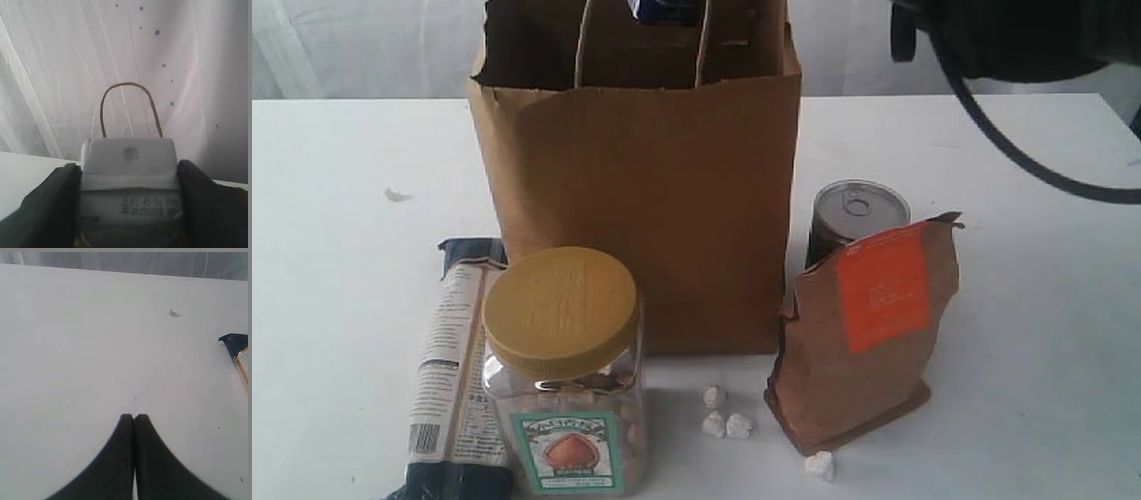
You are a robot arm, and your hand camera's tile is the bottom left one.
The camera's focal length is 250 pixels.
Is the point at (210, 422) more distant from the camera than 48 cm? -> no
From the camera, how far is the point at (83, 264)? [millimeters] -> 775 mm
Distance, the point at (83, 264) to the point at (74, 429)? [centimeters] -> 63.2 cm
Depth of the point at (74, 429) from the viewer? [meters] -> 0.294 m
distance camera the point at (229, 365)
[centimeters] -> 38.3 cm
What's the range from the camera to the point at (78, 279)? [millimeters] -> 652 mm
